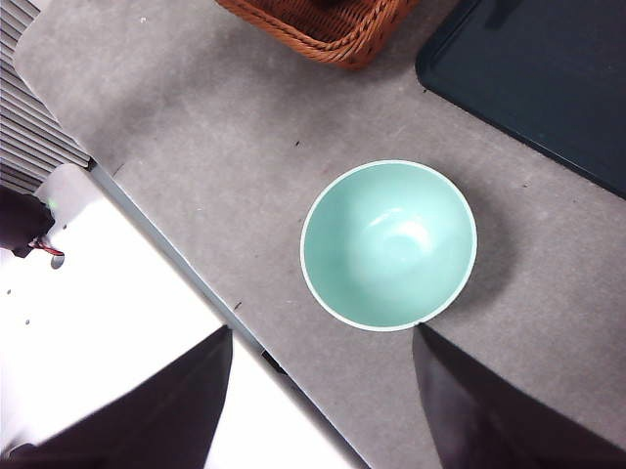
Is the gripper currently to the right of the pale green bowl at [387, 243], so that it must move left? No
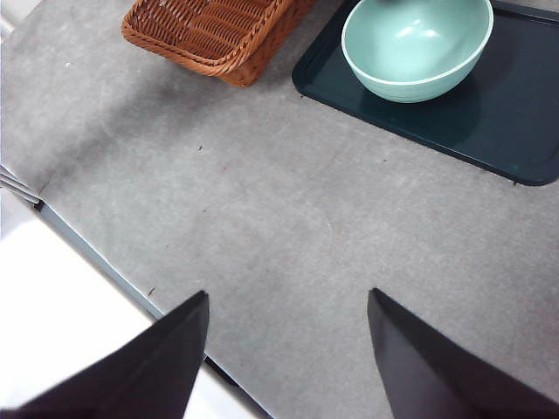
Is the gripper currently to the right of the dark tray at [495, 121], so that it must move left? No
